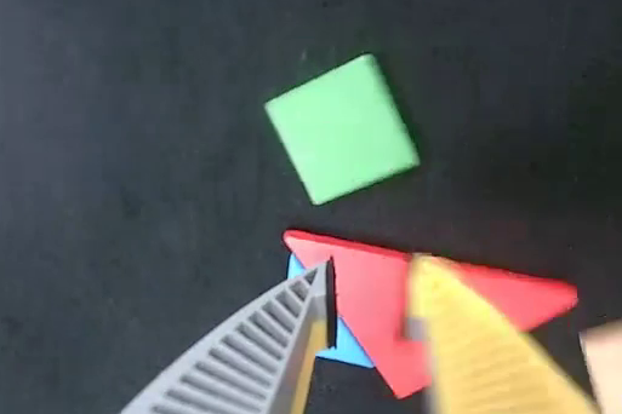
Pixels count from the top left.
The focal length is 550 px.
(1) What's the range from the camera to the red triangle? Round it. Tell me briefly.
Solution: 7 inches, roughly.
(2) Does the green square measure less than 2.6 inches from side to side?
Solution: Yes
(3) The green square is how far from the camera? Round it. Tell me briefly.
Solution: Estimated at 7 inches.
